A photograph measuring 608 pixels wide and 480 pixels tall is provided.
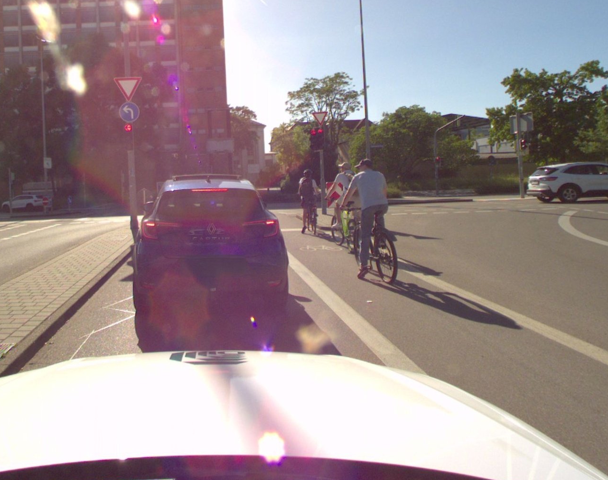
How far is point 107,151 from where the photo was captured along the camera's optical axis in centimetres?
4833

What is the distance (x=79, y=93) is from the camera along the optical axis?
146ft

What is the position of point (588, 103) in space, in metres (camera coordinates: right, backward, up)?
(26.55, -50.54, 13.45)

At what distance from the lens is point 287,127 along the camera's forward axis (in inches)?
2773

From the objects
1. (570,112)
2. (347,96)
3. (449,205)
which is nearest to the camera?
(449,205)

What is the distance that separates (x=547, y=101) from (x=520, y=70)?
3.98 metres

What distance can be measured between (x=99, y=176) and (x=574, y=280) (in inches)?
1905

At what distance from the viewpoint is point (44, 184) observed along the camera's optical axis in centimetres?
5983

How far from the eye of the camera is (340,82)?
65.8m

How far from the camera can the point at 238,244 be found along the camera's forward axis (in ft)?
16.4

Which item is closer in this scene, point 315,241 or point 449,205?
point 315,241

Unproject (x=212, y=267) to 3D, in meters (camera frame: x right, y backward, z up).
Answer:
(-1.02, -4.96, -0.30)

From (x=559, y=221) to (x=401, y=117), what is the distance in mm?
34098

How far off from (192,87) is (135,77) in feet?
220

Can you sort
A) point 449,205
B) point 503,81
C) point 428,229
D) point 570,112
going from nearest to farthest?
1. point 428,229
2. point 449,205
3. point 570,112
4. point 503,81

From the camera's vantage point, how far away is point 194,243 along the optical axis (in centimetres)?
489

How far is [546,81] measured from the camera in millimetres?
50195

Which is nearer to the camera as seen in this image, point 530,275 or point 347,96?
point 530,275

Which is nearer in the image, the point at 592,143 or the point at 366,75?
the point at 366,75

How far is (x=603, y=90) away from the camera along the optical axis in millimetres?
49283

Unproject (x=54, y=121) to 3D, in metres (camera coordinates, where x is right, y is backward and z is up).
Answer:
(-27.32, -44.80, 12.56)

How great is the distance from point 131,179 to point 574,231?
1788 inches

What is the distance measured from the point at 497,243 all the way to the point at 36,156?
49.4m
